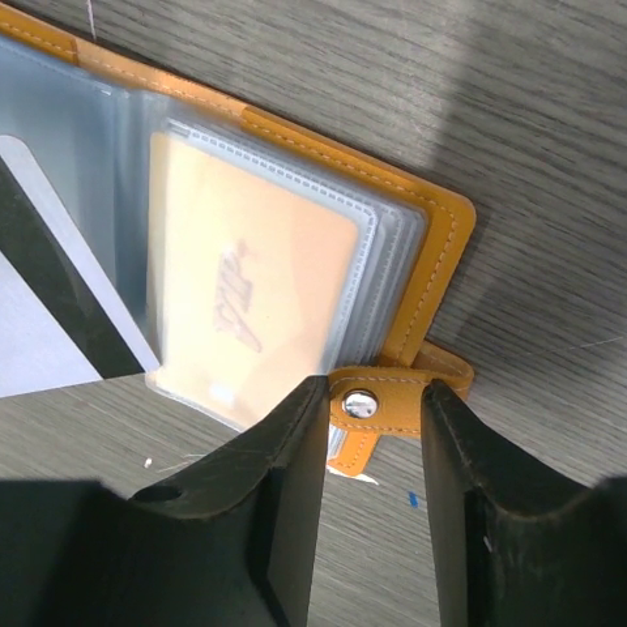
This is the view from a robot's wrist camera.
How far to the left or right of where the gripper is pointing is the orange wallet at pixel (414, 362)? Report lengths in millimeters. right by 11 millimeters
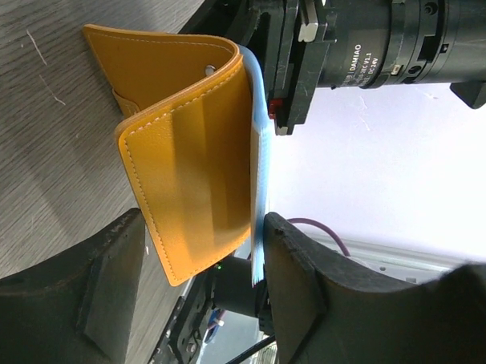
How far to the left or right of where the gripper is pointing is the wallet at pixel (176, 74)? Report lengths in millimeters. left by 12 millimeters
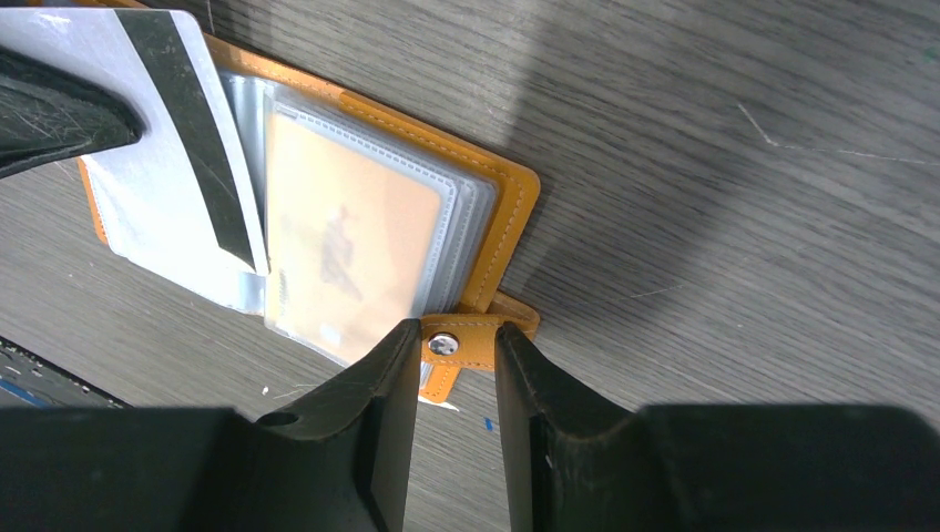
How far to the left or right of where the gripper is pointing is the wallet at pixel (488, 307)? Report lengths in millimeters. right by 10 millimeters
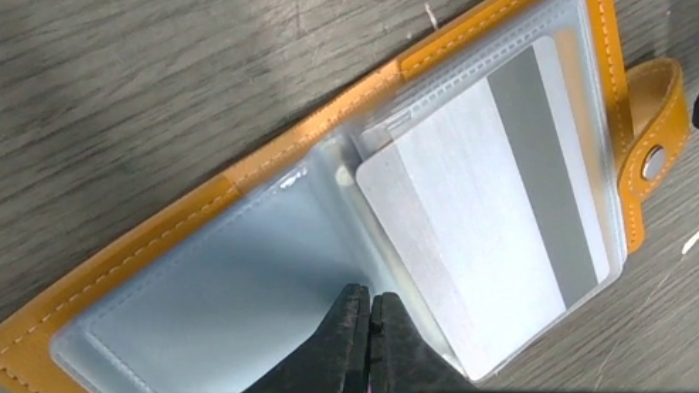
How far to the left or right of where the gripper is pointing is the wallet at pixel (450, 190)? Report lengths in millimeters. right by 19 millimeters
